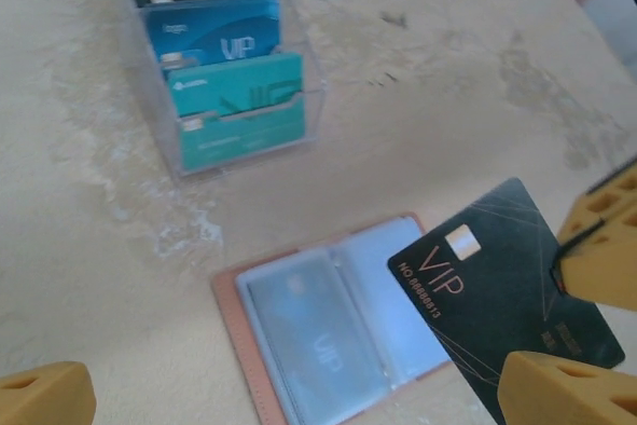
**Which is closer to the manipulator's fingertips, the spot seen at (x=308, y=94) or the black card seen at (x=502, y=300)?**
the black card

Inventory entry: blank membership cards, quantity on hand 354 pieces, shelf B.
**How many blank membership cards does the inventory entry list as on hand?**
The entry lists 354 pieces on hand.

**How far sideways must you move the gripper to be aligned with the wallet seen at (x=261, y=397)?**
left by 0.6 inches

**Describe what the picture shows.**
Yellow gripper parts are around a dark VIP card near an open wallet with clear sleeves, and a see-through box of blue and teal cards sits on a pale, mottled surface.

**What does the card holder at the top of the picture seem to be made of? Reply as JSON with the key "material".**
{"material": "clear plastic"}

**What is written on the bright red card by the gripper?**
The card by the gripper is black rather than red, and it says VIP with a number under it.

